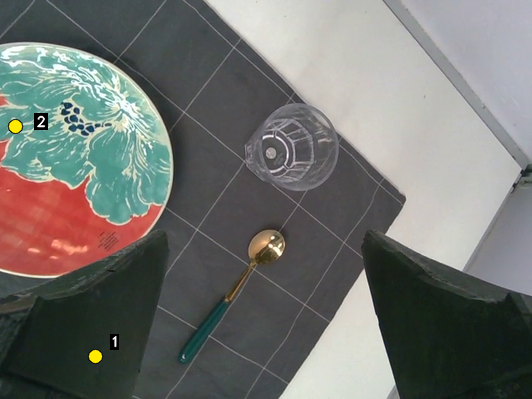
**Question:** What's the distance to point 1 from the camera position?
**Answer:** 8.5 centimeters

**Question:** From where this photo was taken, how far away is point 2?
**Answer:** 30.3 centimeters

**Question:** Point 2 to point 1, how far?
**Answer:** 31.1 centimeters

